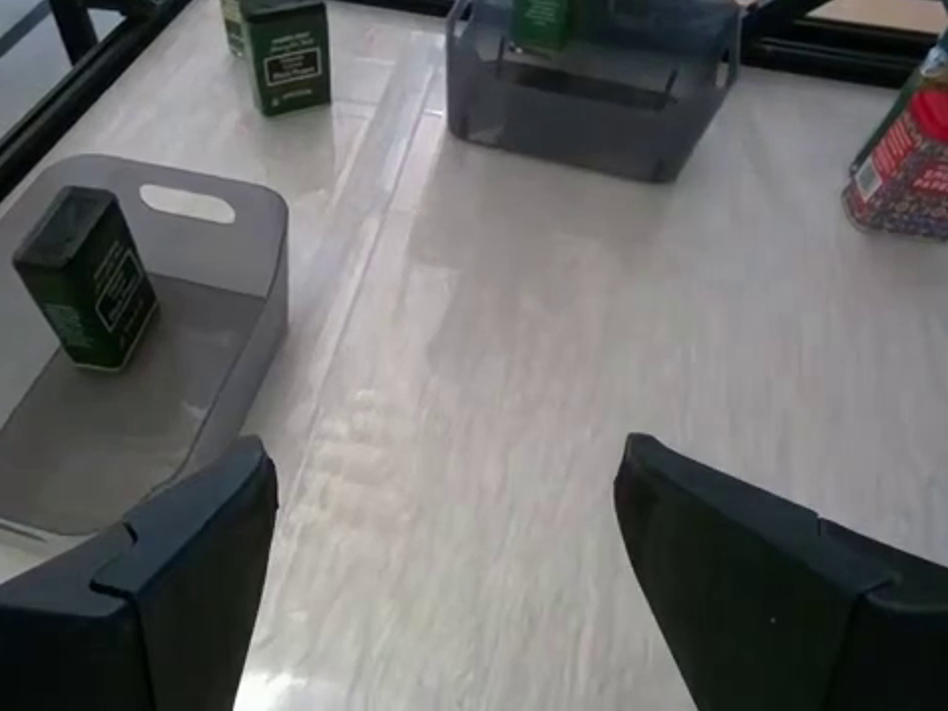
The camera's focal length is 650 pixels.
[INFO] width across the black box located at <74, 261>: 0.07 m
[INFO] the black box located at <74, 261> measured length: 0.10 m
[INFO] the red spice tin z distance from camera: 0.46 m
